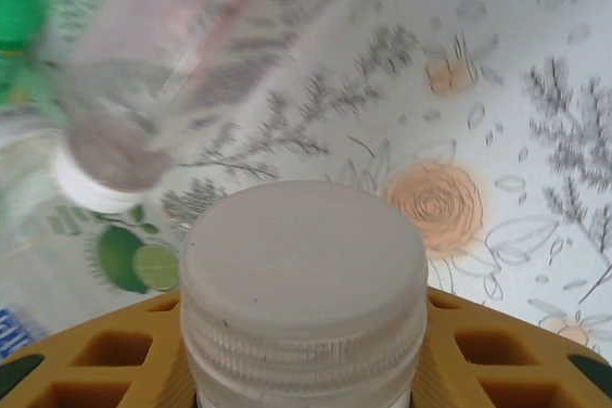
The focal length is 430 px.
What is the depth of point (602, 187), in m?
0.14
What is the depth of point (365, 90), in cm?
16.5
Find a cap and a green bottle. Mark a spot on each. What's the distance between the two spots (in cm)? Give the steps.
Cap: pixel (77, 185), depth: about 15.8 cm
Green bottle: pixel (0, 5), depth: about 17.3 cm
Gap across the image: about 8.3 cm
Depth gap = 17.3 - 15.8 = 1.5 cm
Distance = sqrt(gap across the image^2 + depth gap^2) = sqrt(8.3^2 + 1.5^2) = 8.4 cm
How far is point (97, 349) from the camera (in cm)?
6.9
